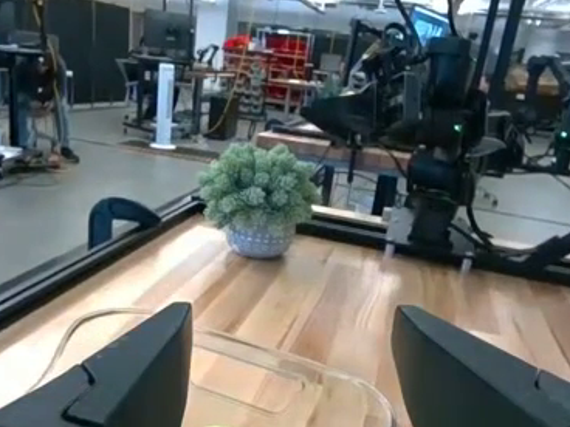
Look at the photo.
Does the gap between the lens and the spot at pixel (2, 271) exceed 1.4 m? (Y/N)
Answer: Y
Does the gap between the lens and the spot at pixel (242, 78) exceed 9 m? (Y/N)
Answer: N
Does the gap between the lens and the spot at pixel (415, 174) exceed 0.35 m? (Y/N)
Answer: Y
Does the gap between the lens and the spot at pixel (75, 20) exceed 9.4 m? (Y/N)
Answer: N
